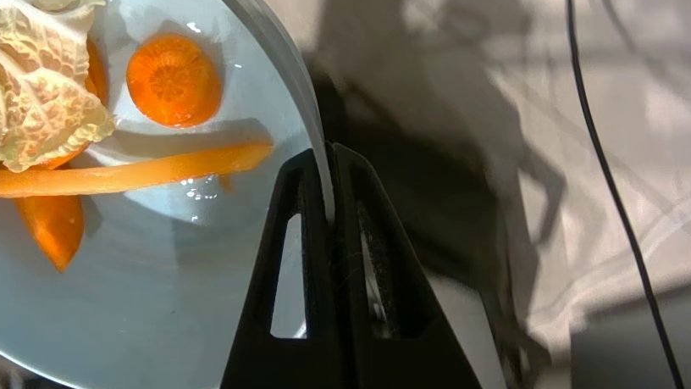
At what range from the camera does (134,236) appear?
0.154 m

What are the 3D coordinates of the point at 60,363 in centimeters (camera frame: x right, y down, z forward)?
(-7.2, 4.3, 13.1)

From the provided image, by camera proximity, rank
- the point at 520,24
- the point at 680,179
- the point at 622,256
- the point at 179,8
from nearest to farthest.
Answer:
the point at 179,8, the point at 520,24, the point at 680,179, the point at 622,256

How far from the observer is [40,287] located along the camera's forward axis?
139mm

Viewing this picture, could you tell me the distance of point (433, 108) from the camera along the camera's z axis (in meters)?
0.688

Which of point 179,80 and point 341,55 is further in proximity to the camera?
point 341,55

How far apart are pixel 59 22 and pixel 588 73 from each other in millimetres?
591

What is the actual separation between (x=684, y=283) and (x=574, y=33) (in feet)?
1.465

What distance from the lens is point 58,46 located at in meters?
0.123

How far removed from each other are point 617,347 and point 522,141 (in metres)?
0.378

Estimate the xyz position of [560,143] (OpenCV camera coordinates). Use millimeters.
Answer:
(254, -61, 687)

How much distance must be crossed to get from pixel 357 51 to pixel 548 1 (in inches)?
8.05

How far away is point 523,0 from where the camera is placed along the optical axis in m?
0.563

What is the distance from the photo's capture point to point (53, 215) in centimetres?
13.6

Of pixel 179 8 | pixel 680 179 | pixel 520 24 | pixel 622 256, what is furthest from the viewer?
pixel 622 256

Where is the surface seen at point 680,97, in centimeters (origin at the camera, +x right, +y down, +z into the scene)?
(34.7, -10.1, 61.2)

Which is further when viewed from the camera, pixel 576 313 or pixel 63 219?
pixel 576 313

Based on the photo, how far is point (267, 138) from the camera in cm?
14.0

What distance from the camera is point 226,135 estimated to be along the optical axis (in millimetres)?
140

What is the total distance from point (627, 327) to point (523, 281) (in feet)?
0.503

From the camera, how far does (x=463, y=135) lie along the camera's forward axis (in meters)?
0.708

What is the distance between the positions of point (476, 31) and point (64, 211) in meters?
0.537

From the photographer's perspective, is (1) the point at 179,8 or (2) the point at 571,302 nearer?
(1) the point at 179,8
